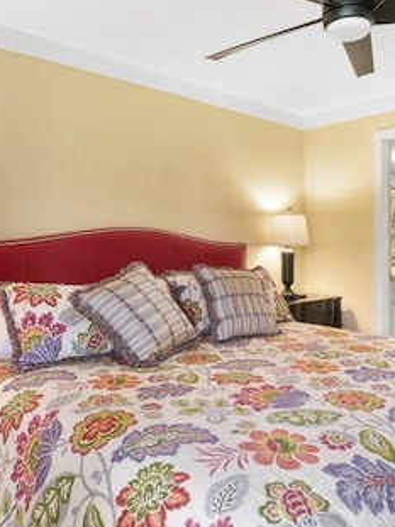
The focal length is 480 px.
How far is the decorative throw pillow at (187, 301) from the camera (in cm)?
260.6
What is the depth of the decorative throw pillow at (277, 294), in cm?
304.5
